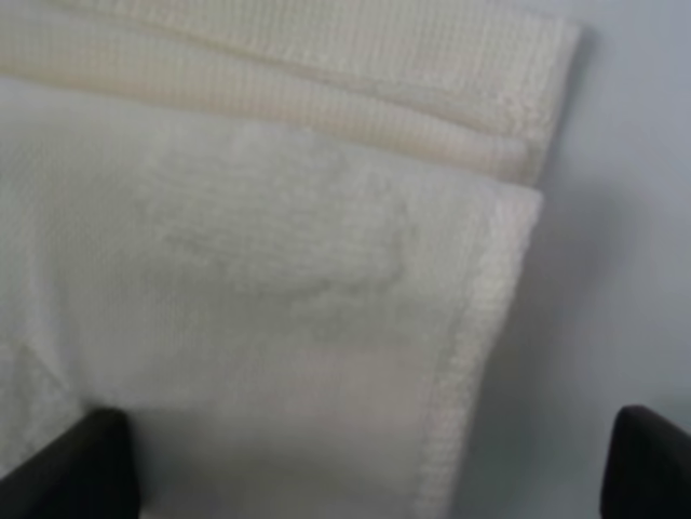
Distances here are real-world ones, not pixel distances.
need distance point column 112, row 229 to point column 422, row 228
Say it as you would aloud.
Five centimetres.
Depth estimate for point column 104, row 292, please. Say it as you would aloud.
Eleven centimetres.
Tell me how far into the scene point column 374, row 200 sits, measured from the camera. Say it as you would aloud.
Ten centimetres.
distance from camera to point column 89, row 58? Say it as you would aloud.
Eleven centimetres.
